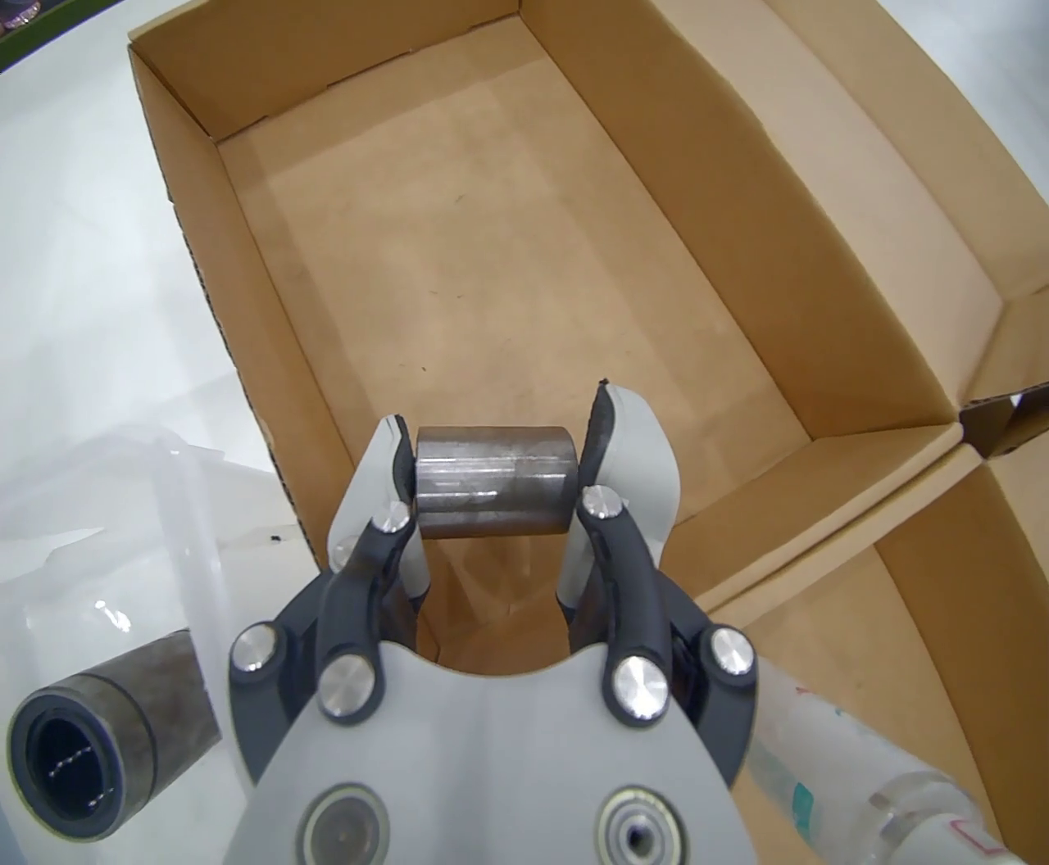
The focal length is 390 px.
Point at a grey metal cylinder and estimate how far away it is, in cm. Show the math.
Pixel: (482, 482)
Edge pixels: (497, 427), (497, 535)
Apparent size = 535 - 427 = 108 px
Real size ≈ 3.1 cm
Depth = focal length · real size / apparent size = 390 · 3.1 / 108 = 11.2 cm
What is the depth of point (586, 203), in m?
0.204
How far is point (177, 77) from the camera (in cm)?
17.8
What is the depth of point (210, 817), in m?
0.163
